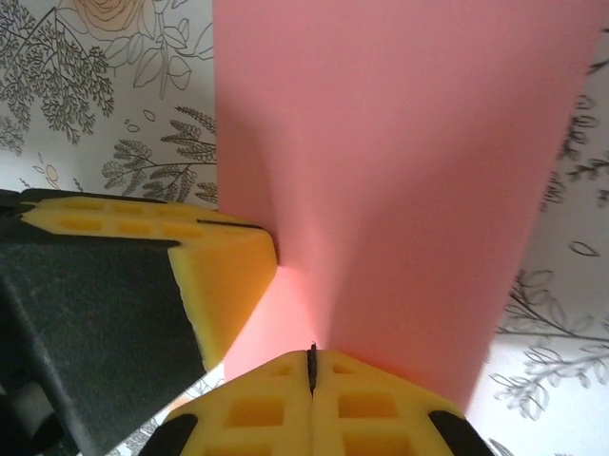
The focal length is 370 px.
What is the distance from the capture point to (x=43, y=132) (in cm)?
15.7

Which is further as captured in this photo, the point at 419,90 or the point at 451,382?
the point at 451,382

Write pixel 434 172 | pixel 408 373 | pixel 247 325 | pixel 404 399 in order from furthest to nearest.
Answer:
pixel 247 325 > pixel 408 373 > pixel 434 172 > pixel 404 399

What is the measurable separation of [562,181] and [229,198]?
0.298 ft

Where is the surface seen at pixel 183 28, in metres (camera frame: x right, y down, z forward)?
(-0.037, -0.059, 0.108)

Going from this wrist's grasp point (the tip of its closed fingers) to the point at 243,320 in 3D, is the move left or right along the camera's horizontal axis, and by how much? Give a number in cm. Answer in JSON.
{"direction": "left", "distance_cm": 1.9}

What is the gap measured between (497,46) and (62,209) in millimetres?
110

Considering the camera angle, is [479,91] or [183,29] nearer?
[479,91]

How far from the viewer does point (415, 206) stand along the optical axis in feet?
0.31

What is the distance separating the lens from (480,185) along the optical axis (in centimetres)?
8.6

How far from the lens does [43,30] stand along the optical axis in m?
0.14

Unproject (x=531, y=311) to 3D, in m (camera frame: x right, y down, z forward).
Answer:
(0.055, 0.021, 0.091)

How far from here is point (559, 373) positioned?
9.2cm

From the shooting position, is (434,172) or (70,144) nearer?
(434,172)

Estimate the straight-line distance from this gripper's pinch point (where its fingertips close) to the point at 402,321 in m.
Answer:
0.03

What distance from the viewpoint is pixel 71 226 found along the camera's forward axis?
8.8 centimetres

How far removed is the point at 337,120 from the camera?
9.7 cm

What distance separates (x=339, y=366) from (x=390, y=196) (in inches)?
1.74

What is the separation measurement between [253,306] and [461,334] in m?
0.06

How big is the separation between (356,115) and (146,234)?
0.200 feet

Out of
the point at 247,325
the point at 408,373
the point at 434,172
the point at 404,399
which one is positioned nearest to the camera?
the point at 404,399

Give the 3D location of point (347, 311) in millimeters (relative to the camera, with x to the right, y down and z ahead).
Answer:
(12, 26, 115)

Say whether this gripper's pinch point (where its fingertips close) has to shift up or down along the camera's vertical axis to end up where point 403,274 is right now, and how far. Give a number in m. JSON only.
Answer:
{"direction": "up", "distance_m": 0.023}

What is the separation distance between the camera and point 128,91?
127mm

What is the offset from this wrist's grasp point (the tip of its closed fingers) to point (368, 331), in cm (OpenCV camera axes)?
(1.8, -0.4, 2.0)

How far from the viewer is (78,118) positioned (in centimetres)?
14.3
